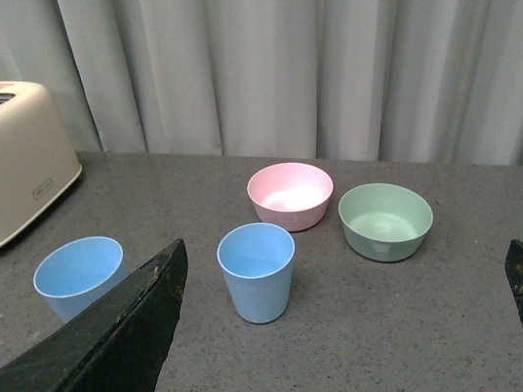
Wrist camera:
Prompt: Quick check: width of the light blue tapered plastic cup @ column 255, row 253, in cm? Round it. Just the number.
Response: 6

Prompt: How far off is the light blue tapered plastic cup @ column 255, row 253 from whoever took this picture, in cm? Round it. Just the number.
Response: 43

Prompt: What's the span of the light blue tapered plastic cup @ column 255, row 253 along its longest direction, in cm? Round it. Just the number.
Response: 10

